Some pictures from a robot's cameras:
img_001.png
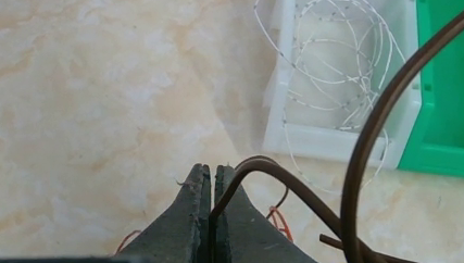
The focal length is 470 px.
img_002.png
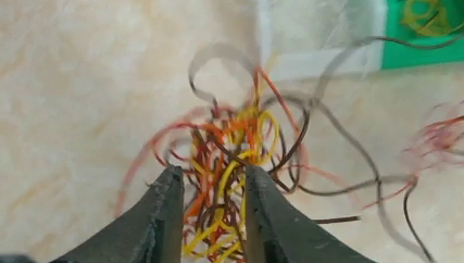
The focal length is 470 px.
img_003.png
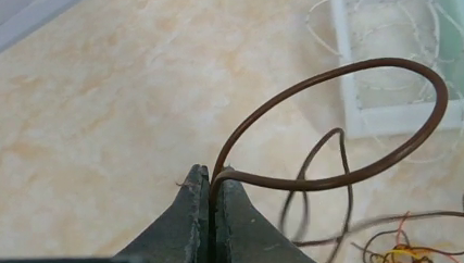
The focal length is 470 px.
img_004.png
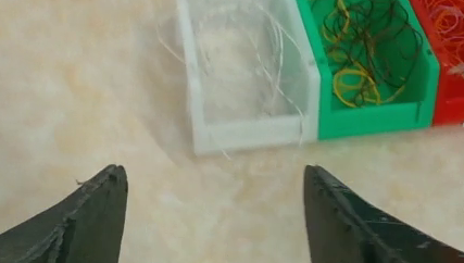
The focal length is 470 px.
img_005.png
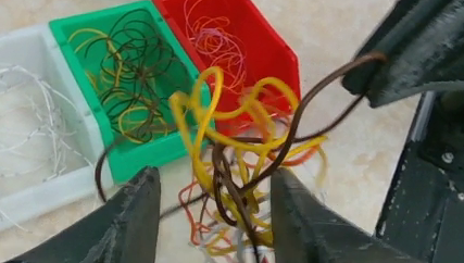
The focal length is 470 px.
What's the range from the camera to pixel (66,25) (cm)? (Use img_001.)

About 46.3 cm.

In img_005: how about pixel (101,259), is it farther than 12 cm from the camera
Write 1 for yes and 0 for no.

0

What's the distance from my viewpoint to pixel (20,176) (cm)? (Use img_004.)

I'd say 43.7 cm.

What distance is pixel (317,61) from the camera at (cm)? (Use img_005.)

66.1 cm, roughly.

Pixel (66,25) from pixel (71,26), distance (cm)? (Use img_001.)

I get 0.6 cm.

